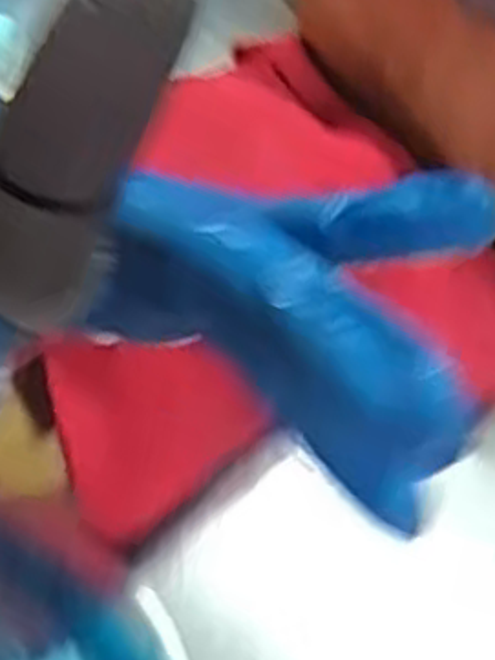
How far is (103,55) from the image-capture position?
0.16 m

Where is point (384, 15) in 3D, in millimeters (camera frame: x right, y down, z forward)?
(48, -111, 420)

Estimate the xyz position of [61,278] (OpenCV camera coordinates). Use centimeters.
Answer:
(-2.9, -0.8, 19.1)

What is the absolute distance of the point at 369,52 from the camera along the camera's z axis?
1.437 feet

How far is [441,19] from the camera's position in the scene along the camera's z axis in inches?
15.52

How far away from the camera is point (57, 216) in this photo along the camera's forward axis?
176mm

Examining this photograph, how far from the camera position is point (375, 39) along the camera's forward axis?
1.417ft

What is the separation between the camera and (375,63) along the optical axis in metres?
0.44

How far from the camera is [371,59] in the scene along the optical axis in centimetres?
43.9

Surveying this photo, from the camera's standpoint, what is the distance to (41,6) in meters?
0.56

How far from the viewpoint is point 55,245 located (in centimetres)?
18.3

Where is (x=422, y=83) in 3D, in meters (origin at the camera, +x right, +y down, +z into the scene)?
(0.063, -0.088, 0.425)
